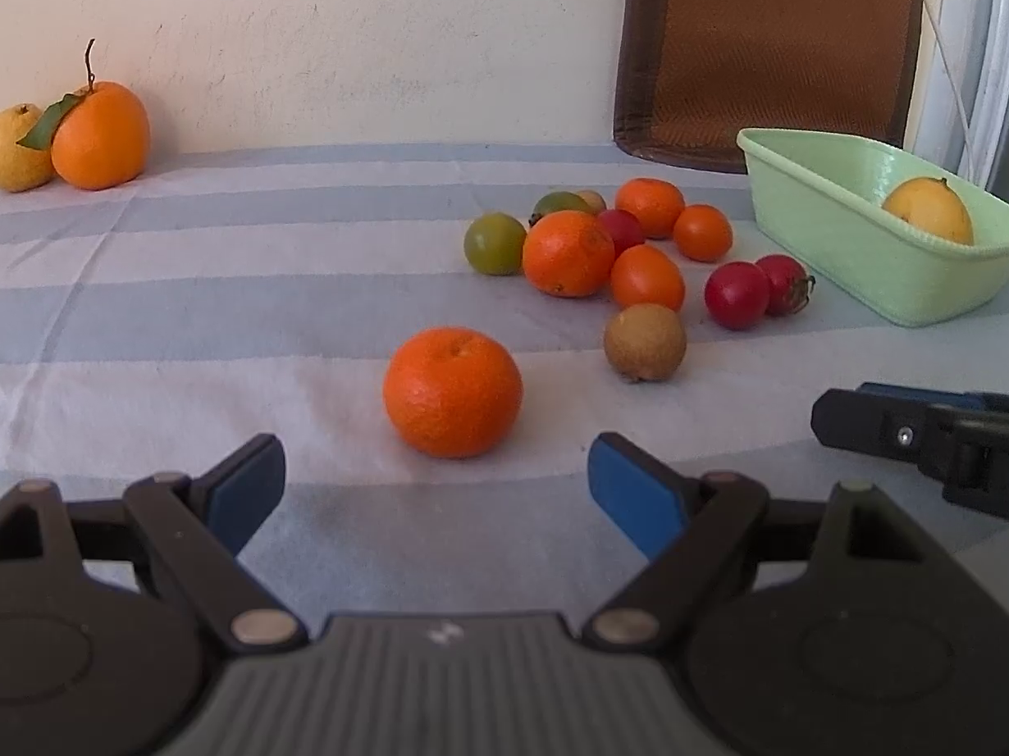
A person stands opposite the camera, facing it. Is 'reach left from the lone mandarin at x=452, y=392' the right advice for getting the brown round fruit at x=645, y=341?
Yes.

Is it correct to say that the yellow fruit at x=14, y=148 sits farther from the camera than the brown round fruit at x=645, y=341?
Yes.

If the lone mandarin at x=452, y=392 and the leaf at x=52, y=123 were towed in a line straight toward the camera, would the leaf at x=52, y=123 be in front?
No.

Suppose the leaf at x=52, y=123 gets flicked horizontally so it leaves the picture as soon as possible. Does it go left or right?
Left.

